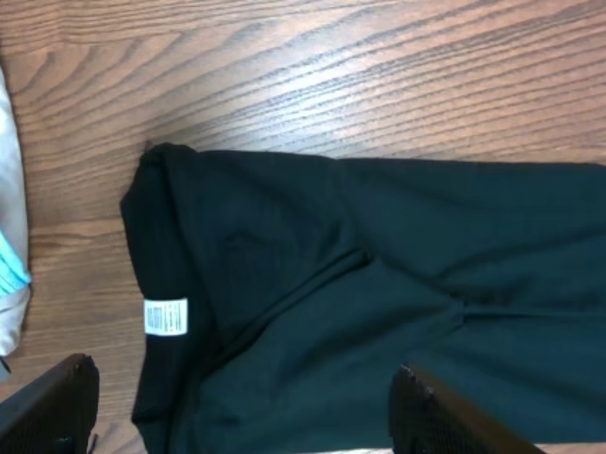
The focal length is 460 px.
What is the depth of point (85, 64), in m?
0.32
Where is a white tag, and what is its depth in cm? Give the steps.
Position in the image: (165, 312)
Endpoints: (145, 317), (186, 317)
Size in pixels = 186 − 145 = 41 px
Physical size ≈ 3.1 cm
Depth = focal length × physical size ÷ size in pixels = 460 × 3.1 ÷ 41 = 34.8 cm
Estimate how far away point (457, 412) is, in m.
0.07
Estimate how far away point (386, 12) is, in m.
0.33
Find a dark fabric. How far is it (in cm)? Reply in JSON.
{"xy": [503, 274], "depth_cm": 35.3}
